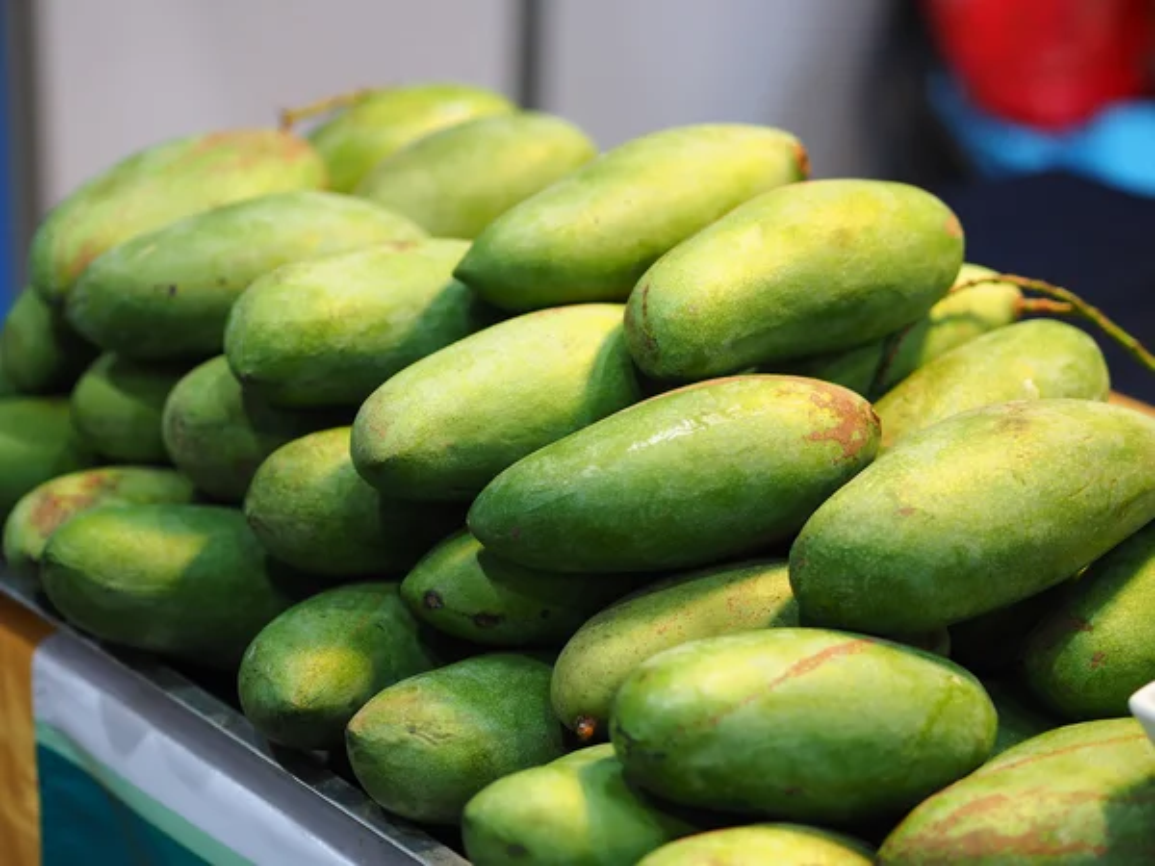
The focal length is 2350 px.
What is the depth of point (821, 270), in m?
0.909
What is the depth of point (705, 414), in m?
0.852
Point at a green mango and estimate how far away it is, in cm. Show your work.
Pixel: (678, 476)
Edge pixels: (474, 534), (874, 426)
Size in pixels = √((874 − 474)² + (534 − 426)²) = 414 px
Actual size ≈ 15.0 cm
Depth = focal length × actual size / size in pixels = 2350 × 15.0 / 414 = 85.1 cm
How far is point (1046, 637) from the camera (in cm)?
84.4
